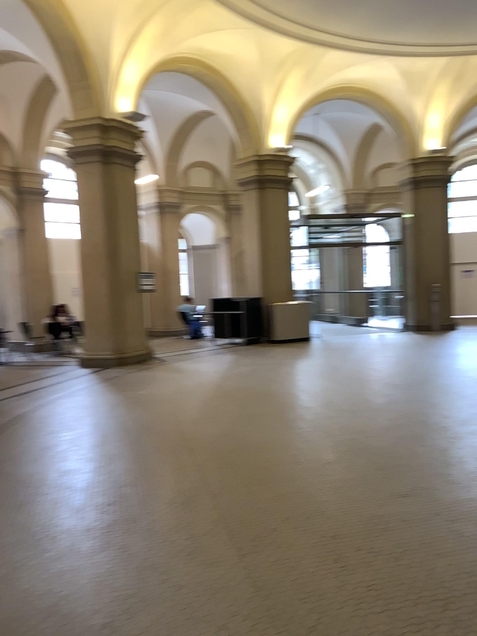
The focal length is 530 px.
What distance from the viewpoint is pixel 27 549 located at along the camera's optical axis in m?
2.95

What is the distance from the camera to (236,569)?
265 centimetres

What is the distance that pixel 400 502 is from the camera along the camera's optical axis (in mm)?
3355

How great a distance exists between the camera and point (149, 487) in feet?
12.4

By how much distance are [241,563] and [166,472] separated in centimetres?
150

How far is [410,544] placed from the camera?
2.83 m

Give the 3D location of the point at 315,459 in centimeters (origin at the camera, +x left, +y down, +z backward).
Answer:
(-61, 114, -421)

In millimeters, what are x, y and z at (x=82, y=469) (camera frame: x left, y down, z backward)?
(1252, 1220, -4203)

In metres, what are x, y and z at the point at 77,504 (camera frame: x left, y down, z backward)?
(1.09, 1.26, -3.55)

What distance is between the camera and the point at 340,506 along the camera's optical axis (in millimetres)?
3312

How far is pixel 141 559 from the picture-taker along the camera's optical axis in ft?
9.16

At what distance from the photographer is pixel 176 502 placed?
351cm

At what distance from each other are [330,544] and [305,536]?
0.15 metres

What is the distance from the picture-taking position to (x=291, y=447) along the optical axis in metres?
4.54
